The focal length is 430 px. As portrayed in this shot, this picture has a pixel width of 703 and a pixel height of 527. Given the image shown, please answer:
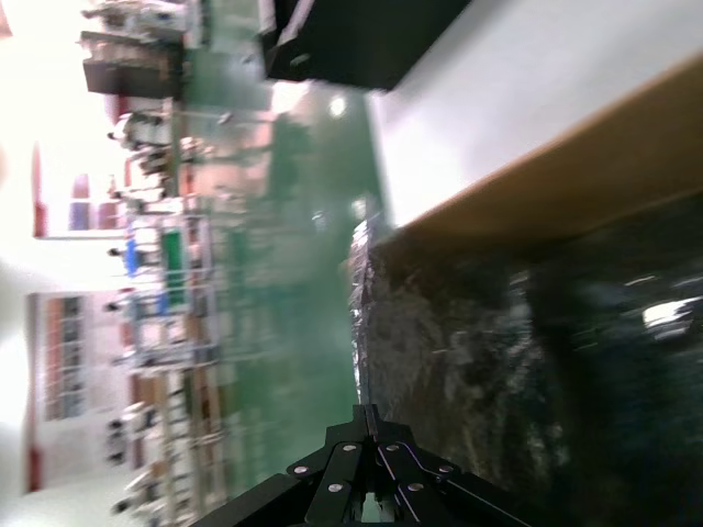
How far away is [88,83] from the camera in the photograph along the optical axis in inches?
277.19

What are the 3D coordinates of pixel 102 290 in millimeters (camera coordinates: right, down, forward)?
(-3903, 460, 6792)

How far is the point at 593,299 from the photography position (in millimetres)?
295

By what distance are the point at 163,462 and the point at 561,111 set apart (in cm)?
668.3

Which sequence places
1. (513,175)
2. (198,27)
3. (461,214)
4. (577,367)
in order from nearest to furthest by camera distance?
(513,175), (461,214), (577,367), (198,27)

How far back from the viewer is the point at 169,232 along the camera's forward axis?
6.297 m

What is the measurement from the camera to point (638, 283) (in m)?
0.269

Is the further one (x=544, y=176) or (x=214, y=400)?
(x=214, y=400)

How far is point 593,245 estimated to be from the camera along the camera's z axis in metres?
0.291

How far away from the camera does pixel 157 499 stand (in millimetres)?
5778

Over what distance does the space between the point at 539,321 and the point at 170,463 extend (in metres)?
6.573

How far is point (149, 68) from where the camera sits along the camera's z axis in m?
6.863

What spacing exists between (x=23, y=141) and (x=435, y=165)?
27.268 feet

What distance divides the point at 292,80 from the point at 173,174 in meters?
4.359

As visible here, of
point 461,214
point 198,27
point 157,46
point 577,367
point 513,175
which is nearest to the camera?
point 513,175

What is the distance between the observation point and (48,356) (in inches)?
251.87

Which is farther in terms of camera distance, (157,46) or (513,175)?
(157,46)

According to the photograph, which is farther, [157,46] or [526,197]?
[157,46]

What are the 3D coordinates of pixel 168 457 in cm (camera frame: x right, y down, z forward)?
(-242.8, 264.3, 576.5)

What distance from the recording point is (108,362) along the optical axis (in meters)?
6.659

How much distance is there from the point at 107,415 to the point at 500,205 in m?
7.752

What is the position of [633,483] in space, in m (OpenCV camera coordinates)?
(0.184, 0.144, 0.276)

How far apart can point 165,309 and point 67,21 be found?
5087 millimetres
